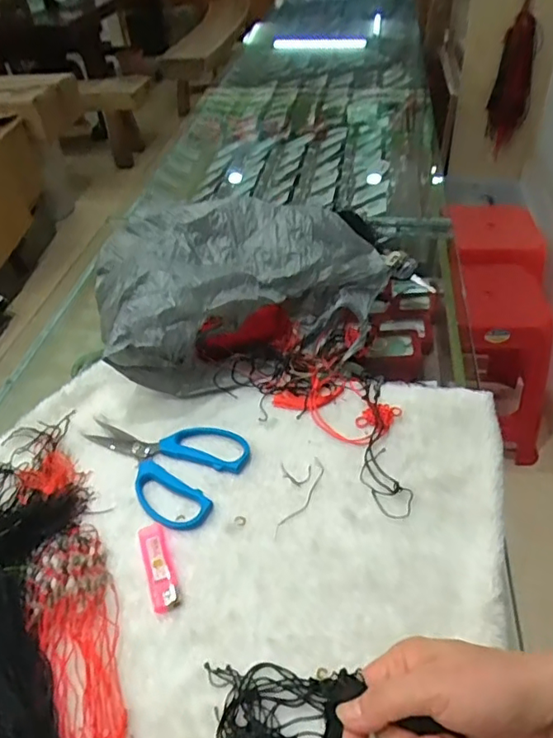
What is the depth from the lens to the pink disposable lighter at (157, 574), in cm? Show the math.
Edges: (150, 525), (169, 611)
Actual size parallel to the image plane ≈ 7.6 cm
Size in pixels = √((169 − 150)² + (611 − 525)²) = 88 px
Focal length ≈ 560 px
Distance from the camera = focal length × actual size ÷ size in pixels = 560 × 7.6 ÷ 88 = 48.4 cm
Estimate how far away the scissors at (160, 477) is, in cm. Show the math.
Edges: (85, 437), (250, 449)
Actual size parallel to the image plane ≈ 16.9 cm
Size in pixels = √((250 − 85)² + (449 − 437)²) = 165 px
Distance from the camera = focal length × actual size ÷ size in pixels = 560 × 16.9 ÷ 165 = 57.4 cm
